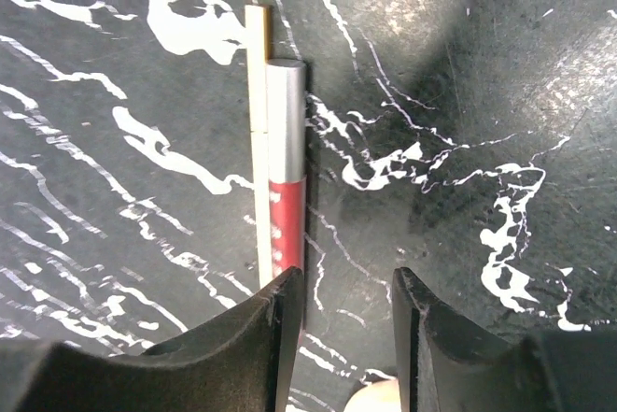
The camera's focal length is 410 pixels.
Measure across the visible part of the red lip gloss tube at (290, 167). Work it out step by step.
True size ≈ 1.2 cm
Endpoints: (269, 167), (303, 167)
Size in the image = 303 - 269 = 34 px
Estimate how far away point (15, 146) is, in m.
0.18
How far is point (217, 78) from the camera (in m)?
0.14
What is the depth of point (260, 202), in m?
0.16
